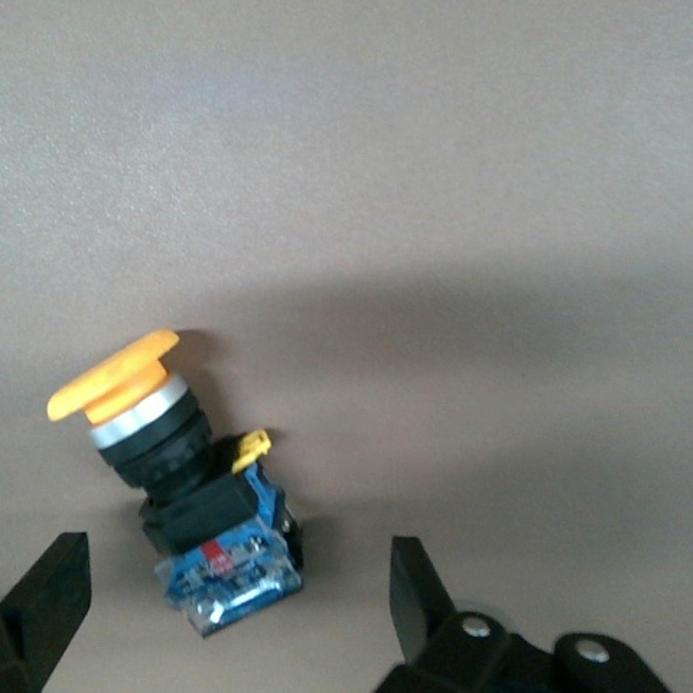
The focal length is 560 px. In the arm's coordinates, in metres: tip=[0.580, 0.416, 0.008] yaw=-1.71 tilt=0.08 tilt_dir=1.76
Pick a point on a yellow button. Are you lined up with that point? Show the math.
Yellow button: at (179, 478)
Where the gripper would land: (245, 552)
Gap right in the picture: about -0.013 m
Gap up in the picture: about 0.030 m
Picture right, in the arm's axes = (cos(yaw), sin(yaw)) = (cos(-1.71), sin(-1.71)) = (-0.139, -0.990)
Picture up, in the arm's axes = (-sin(yaw), cos(yaw)) = (0.990, -0.139)
Move = gap right * picture right + gap up * picture up = -0.013 * (-0.139, -0.990) + 0.030 * (0.990, -0.139) = (0.032, 0.009) m
Target = tip + move = (0.580, 0.416) + (0.032, 0.009) = (0.612, 0.425) m
Distance to move = sqrt(0.032^2 + 0.009^2) = 0.033 m
Lined up (within 0.02 m)? 0.033 >= 0.02, so no
